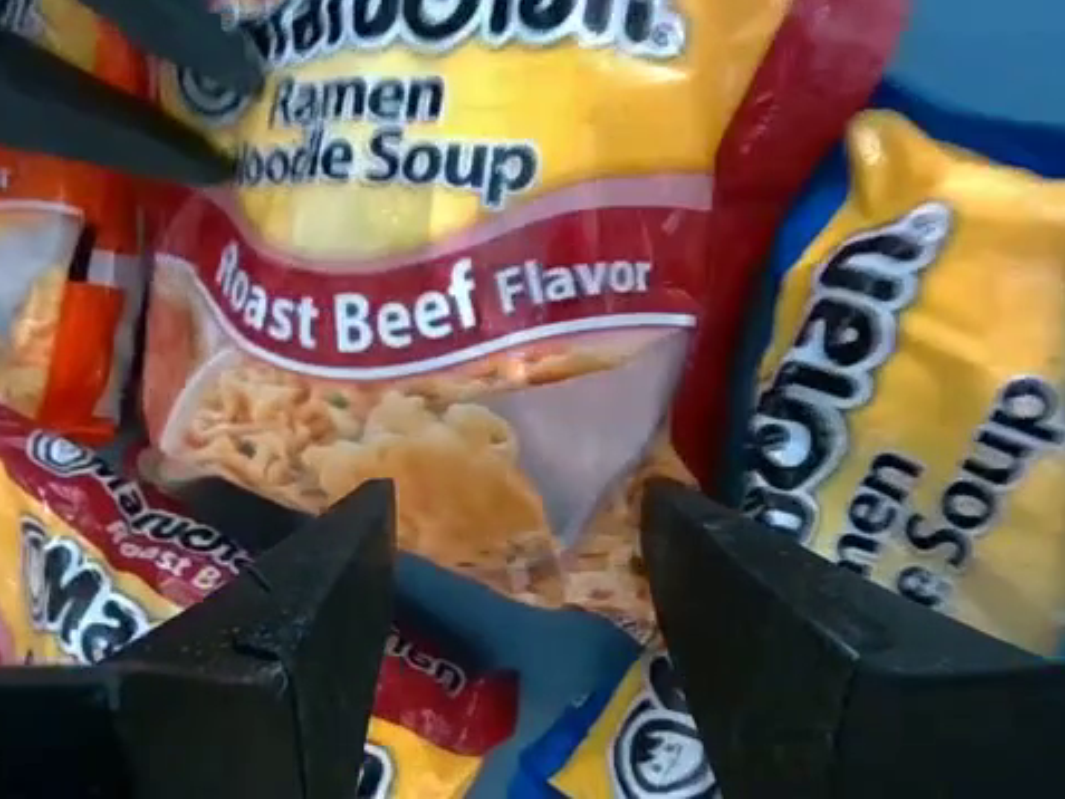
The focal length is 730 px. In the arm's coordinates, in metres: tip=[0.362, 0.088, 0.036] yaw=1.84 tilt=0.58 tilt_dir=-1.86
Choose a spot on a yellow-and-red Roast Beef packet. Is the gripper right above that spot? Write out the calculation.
Yellow-and-red Roast Beef packet: pixel (452, 378)
Where the gripper would land: (540, 516)
Gap right in the image ~ -0.013 m
Gap up in the image ~ 0.021 m
Image right, in the arm's axes = (cos(yaw), sin(yaw)) = (cos(1.84), sin(1.84)) = (-0.266, 0.964)
Image up, in the arm's axes = (-sin(yaw), cos(yaw)) = (-0.964, -0.266)
Move = gap right * image right + gap up * image up = -0.013 * (-0.266, 0.964) + 0.021 * (-0.964, -0.266) = (-0.017, -0.018) m
Goal = tip + move = (0.362, 0.088) + (-0.017, -0.018) = (0.345, 0.070) m
Distance to move = sqrt((-0.017)**2 + (-0.018)**2) = 0.025 m
Lined up (within 0.02 m)? 0.025 >= 0.02, so no
